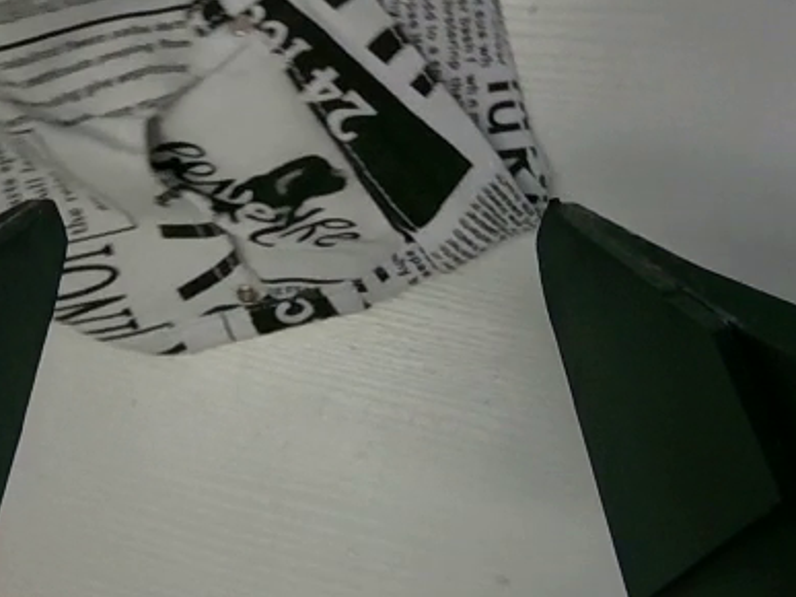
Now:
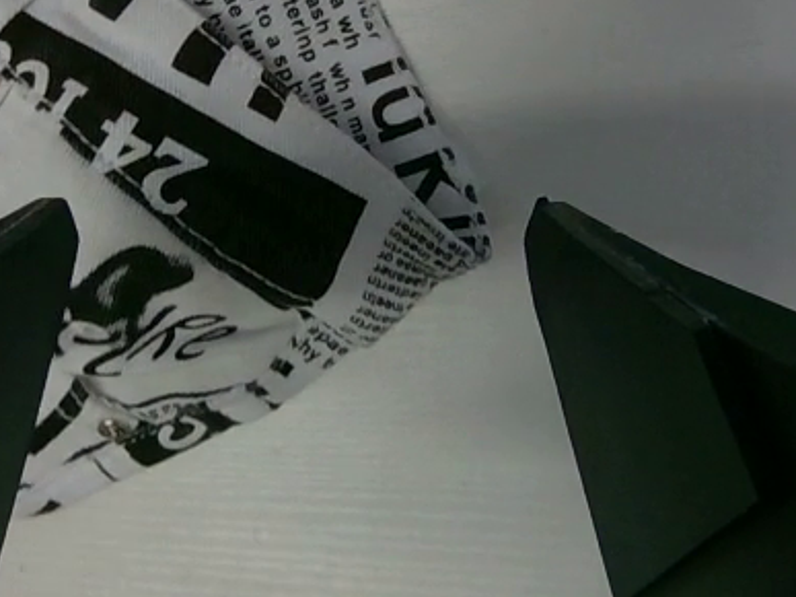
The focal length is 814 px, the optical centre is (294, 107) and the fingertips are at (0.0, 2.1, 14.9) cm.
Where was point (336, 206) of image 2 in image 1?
[450, 164]
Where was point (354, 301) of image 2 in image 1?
[446, 234]
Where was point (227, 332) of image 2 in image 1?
[352, 237]
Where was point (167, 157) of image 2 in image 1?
[350, 103]
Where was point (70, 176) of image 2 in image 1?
[284, 99]
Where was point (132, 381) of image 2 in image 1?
[276, 257]
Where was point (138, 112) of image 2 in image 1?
[339, 69]
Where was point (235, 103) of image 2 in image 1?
[402, 81]
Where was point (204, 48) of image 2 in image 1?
[390, 41]
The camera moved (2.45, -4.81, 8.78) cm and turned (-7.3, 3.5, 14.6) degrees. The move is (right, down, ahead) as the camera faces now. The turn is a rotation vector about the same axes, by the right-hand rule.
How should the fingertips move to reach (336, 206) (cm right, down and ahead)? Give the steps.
Same point in image 1: (450, 164)
Lens distortion: small
Corrected for the turn = (450, 164) rotated by (7.3, -3.5, -14.6) degrees = (396, 27)
Parallax in y = 27 − 206 = -179 px
Pixels from centre = 27 − 107 = -80 px
Depth = (focal length × move down − pixels from centre × move ahead) ÷ parallax = (814 × (-4.81) − (-80) × 8.78) ÷ (-179) = (-3915.34 − (-702.4)) ÷ (-179) = -3212.94 ÷ (-179) = 17.9 cm
Right of the camera = (x − centre x) × depth ÷ focal length = (336 − 294) × 17.9 ÷ 814 = 0.9 cm
Down from the camera = (y − centre y) × depth ÷ focal length = (206 − 107) × 17.9 ÷ 814 = 2.2 cm
Offset = (right, down, depth) − fingertips = (0.9, 2.2, 17.9) − (0.0, 2.1, 14.9) = (0.9, 0.1, 3.0) cm
If I closed now, would that point be between the fingertips? no
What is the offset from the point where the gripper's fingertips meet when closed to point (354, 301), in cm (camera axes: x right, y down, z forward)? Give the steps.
Same point in image 1: (446, 234)
Lens distortion: small
Corrected for the turn = (446, 234) rotated by (7.3, -3.5, -14.6) degrees = (408, 94)
Parallax in y = 94 − 301 = -207 px
Pixels from centre = 94 − 107 = -13 px
Depth = (focal length × move down − pixels from centre × move ahead) ÷ parallax = (814 × (-4.81) − (-13) × 8.78) ÷ (-207) = (-3915.34 − (-114.14)) ÷ (-207) = -3801.2 ÷ (-207) = 18.4 cm
Right of the camera = (x − centre x) × depth ÷ focal length = (354 − 294) × 18.4 ÷ 814 = 1.4 cm
Down from the camera = (y − centre y) × depth ÷ focal length = (301 − 107) × 18.4 ÷ 814 = 4.4 cm
Offset = (right, down, depth) − fingertips = (1.4, 4.4, 18.4) − (0.0, 2.1, 14.9) = (1.4, 2.3, 3.5) cm
If I closed now, would that point be between the fingertips? no
